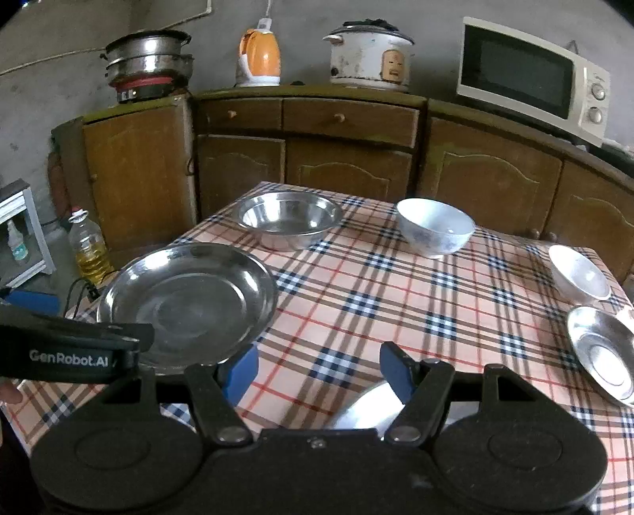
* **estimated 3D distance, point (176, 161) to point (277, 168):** 40.8 cm
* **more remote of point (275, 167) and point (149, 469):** Point (275, 167)
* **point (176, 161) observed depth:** 93.1 cm
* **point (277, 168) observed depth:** 85.2 cm
